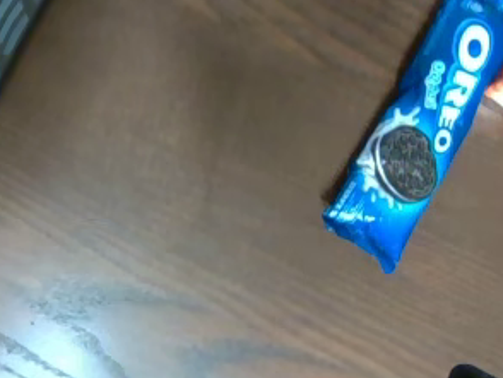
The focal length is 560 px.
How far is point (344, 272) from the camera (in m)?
0.369
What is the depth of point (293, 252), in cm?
36.9
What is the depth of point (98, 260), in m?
0.368
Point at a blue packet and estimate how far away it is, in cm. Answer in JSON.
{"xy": [399, 166], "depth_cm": 34.4}
